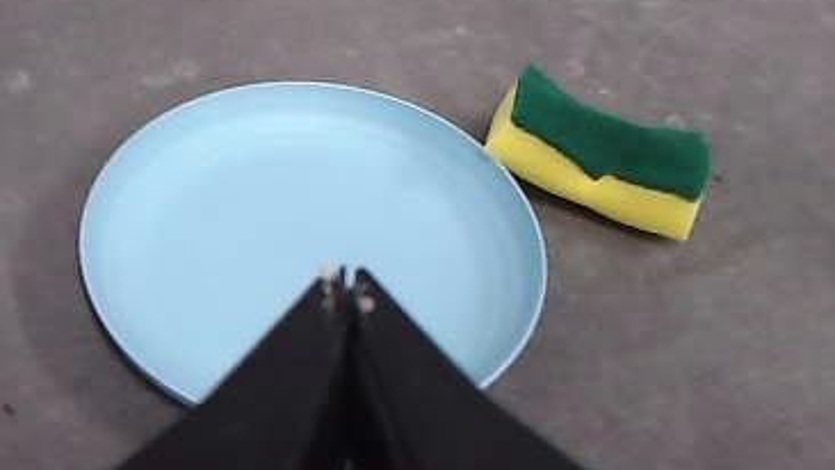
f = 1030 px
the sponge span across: 44 millimeters
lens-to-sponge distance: 480 millimeters
